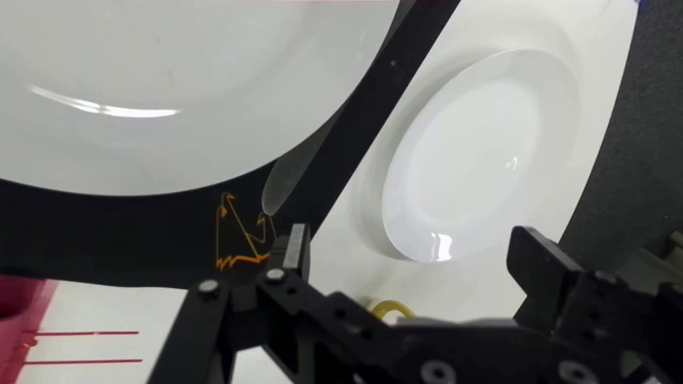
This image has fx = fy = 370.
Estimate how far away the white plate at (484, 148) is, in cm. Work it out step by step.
Real size ≈ 18.7 cm
Edges: (406, 255), (557, 58)
Size in pixels = √((557 - 406)² + (255 - 58)²) = 248 px
Depth = focal length × real size / size in pixels = 370 × 18.7 / 248 = 27.9 cm
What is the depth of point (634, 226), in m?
2.32
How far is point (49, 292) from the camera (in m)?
0.22
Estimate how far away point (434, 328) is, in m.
0.09
